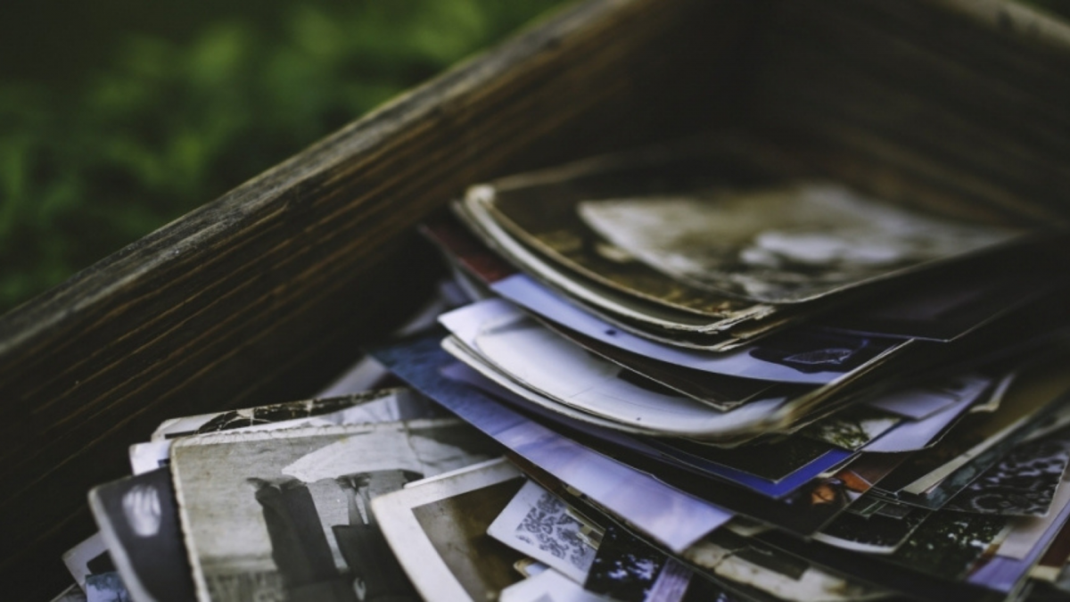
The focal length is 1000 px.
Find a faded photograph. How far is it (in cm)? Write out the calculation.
Position in the image: (777, 238)
Edges: (585, 222), (1009, 238)
Size in the image = √((1009 - 585)² + (238 - 222)²) = 424 px
Actual size ≈ 10.5 cm
Distance = focal length × actual size / size in the image = 1000 × 10.5 / 424 = 24.8 cm
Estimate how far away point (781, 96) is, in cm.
30.2
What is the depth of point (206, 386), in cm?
19.6
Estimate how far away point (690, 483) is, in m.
0.181
